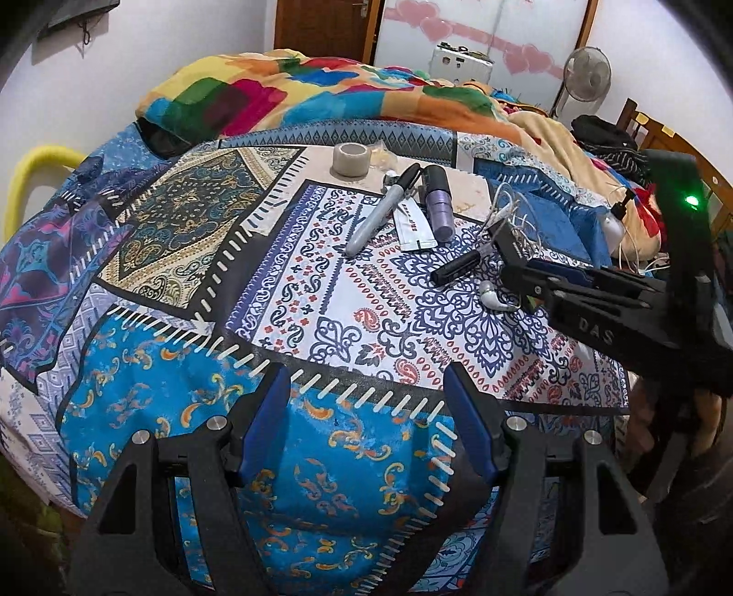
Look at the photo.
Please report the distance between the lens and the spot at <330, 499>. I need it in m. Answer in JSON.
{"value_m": 0.112}
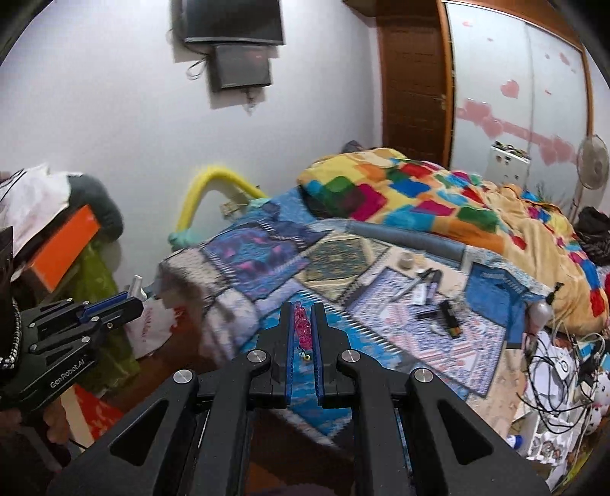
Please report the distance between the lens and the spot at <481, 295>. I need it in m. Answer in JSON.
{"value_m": 0.405}
